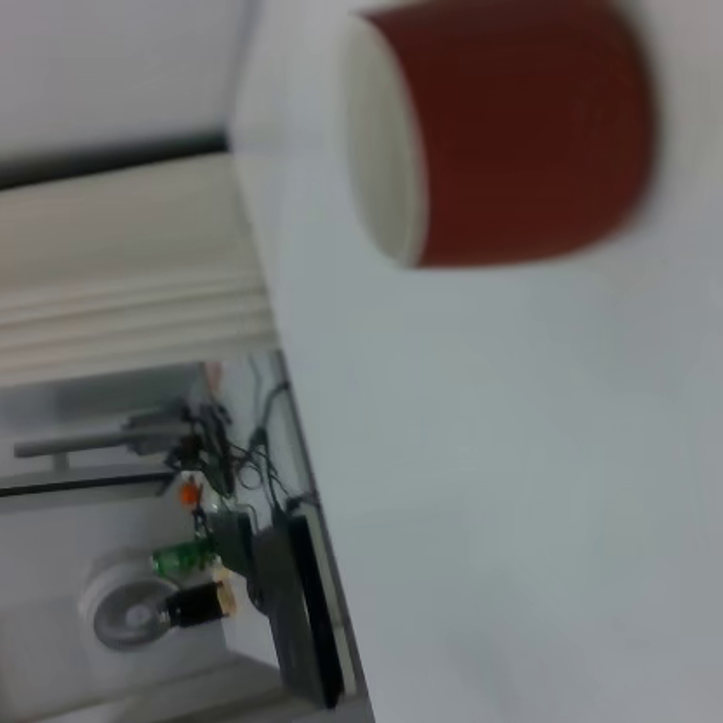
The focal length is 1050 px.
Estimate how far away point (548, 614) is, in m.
0.539
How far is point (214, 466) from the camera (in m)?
2.115
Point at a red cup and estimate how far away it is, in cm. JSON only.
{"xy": [503, 113], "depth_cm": 32.4}
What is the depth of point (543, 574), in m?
0.533
